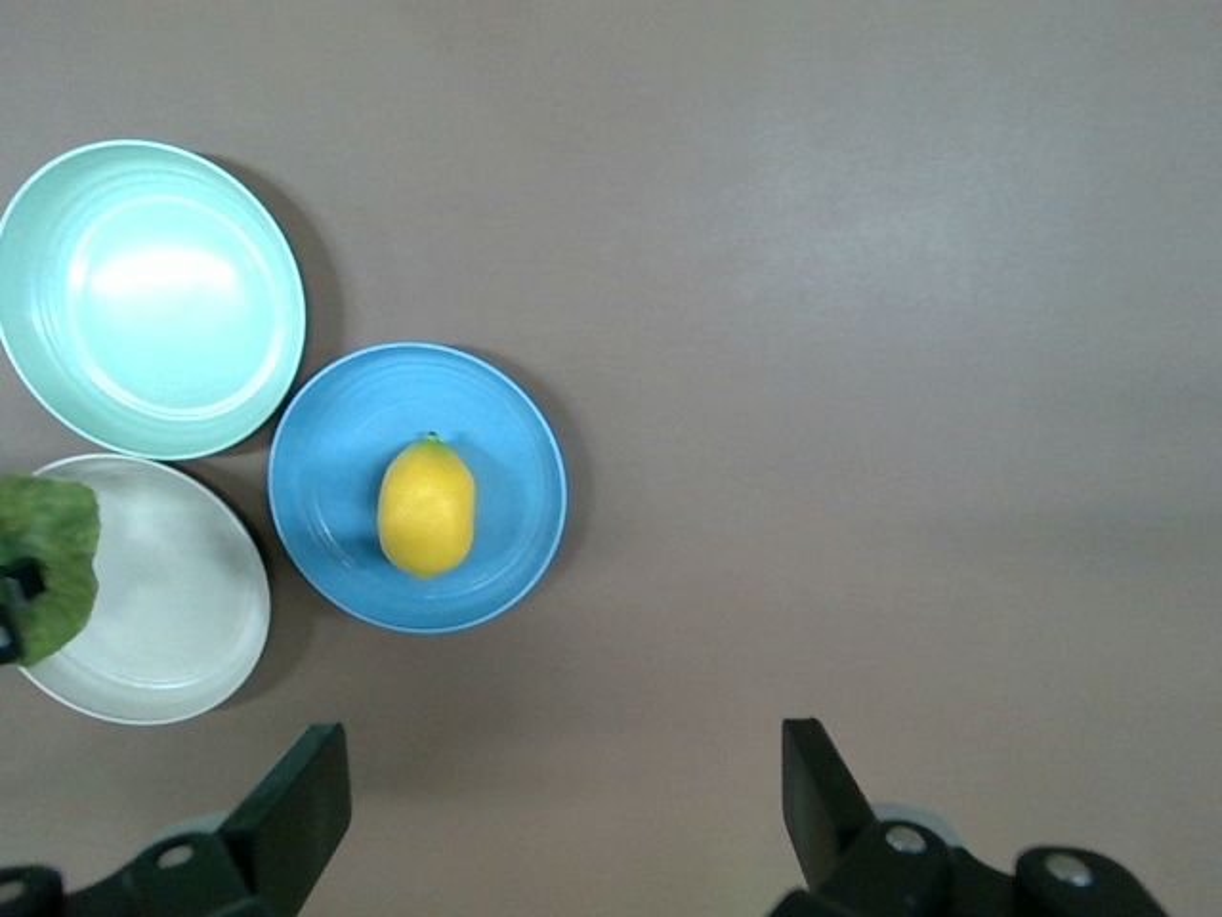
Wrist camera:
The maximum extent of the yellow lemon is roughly 8.9 cm.
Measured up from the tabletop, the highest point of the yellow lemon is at 6.7 cm.
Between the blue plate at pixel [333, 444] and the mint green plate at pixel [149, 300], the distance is 15.0 cm.
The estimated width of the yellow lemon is 5.8 cm.
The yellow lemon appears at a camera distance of 44.8 cm.
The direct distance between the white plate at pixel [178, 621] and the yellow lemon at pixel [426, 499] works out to 23.5 cm.
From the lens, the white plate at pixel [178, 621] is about 52.9 cm away.
